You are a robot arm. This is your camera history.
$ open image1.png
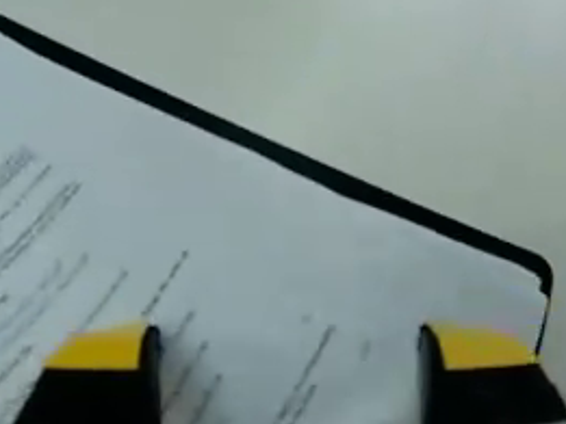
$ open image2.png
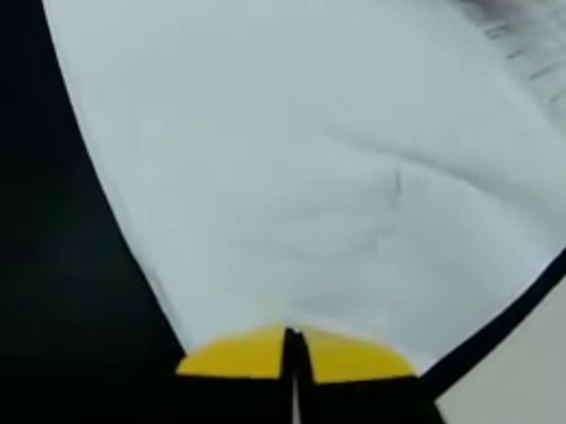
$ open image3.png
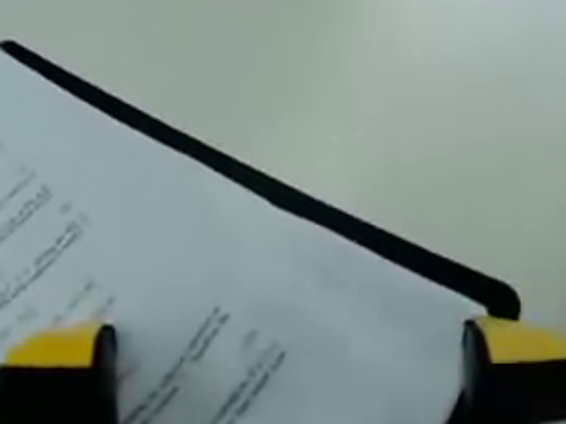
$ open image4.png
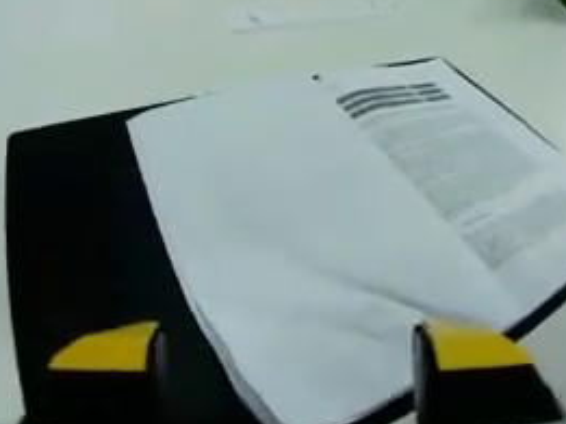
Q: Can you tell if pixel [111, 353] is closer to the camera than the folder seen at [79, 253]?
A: Yep
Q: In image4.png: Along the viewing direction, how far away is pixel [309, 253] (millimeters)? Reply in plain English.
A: Pixel [309, 253] is at a depth of 300 millimetres.
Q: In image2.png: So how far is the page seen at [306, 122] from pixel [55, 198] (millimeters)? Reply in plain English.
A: The estimated distance from pixel [55, 198] to the page seen at [306, 122] is 95 millimetres.
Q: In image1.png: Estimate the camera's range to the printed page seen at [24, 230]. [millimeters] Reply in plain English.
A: Relative to the camera, the printed page seen at [24, 230] sits at a depth of 144 millimetres.
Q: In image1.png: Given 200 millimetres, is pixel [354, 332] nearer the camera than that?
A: Yep
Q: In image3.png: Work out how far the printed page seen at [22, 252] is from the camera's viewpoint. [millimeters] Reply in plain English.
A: The distance between the lens and the printed page seen at [22, 252] is 144 millimetres.
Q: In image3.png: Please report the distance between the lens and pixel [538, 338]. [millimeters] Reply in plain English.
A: Looking through the camera, pixel [538, 338] is about 93 millimetres away.
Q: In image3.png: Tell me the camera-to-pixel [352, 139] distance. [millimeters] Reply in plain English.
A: The range from the camera to pixel [352, 139] is 192 millimetres.
